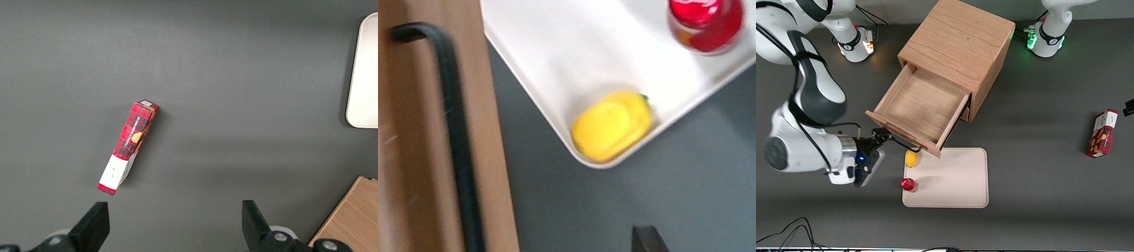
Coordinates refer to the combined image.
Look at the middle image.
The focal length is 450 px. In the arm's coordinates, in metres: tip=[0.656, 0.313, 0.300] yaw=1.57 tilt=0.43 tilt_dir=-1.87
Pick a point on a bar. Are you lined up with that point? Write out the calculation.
Bar: pixel (459, 184)
Where the gripper would land: (640, 134)
Error right in the image ~ -0.024 m
Error up in the image ~ 0.012 m (measured parallel to the ground, though from here the point appears below the landing spot)
Image right, in the arm's axes = (cos(yaw), sin(yaw)) = (cos(1.57), sin(1.57)) = (0.001, 1.000)
Image up, in the arm's axes = (-sin(yaw), cos(yaw)) = (-1.000, 0.001)
Move = error right * image right + error up * image up = -0.024 * (0.001, 1.000) + 0.012 * (-1.000, 0.001) = (-0.012, -0.024) m
Target = tip + move = (0.656, 0.313) + (-0.012, -0.024) = (0.644, 0.289) m
Distance to move = sqrt((-0.012)**2 + (-0.024)**2) = 0.027 m
Lined up (within 0.02 m)? 0.027 >= 0.02, so no
